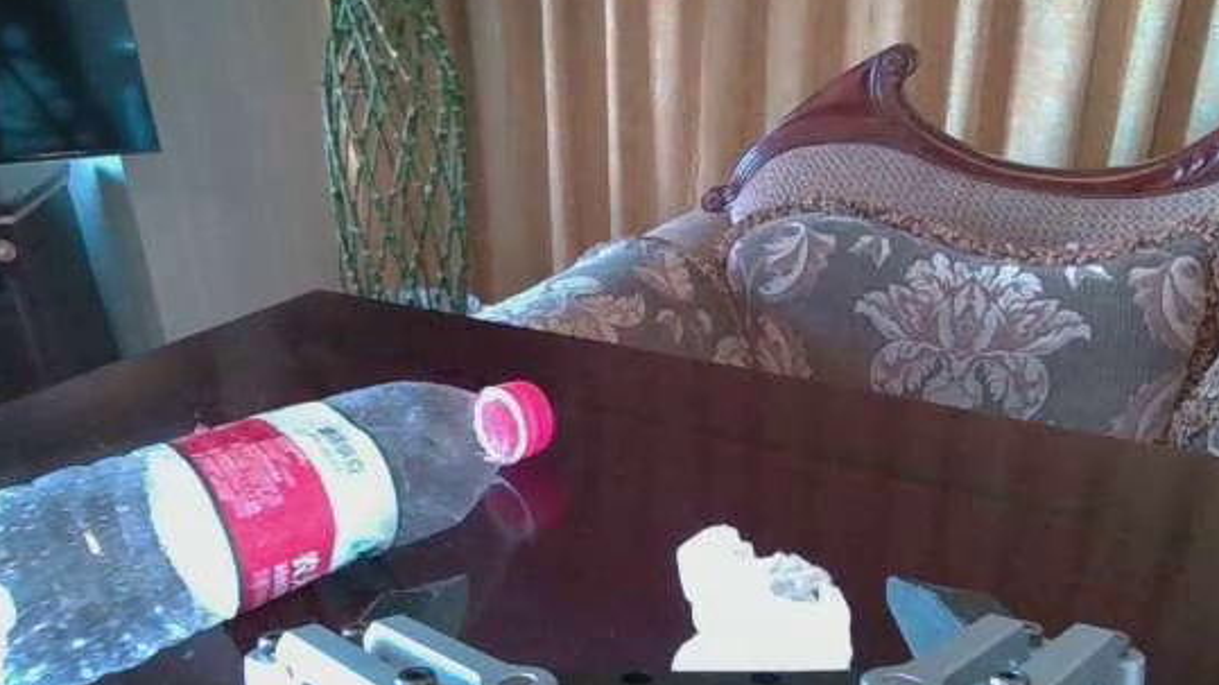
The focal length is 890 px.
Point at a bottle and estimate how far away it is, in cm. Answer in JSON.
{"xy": [82, 570], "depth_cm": 24.5}
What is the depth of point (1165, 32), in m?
1.71
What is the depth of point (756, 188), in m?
1.61
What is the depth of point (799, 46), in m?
2.07
